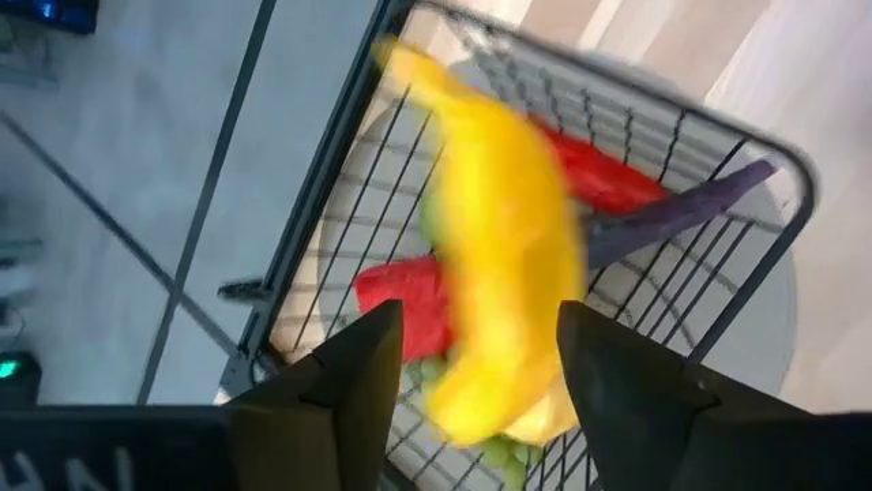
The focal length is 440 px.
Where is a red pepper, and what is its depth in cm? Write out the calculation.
Position in the image: (403, 280)
Edge pixels: (394, 262), (415, 359)
Size in the image = √((415 − 394)² + (359 − 262)²) = 99 px
Actual size ≈ 6.8 cm
Depth = focal length × actual size ÷ size in the image = 440 × 6.8 ÷ 99 = 30.2 cm
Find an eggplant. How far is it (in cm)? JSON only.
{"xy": [624, 233], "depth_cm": 23.9}
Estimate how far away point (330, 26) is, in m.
1.493
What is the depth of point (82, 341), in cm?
250.5
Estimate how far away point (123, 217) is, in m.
2.221
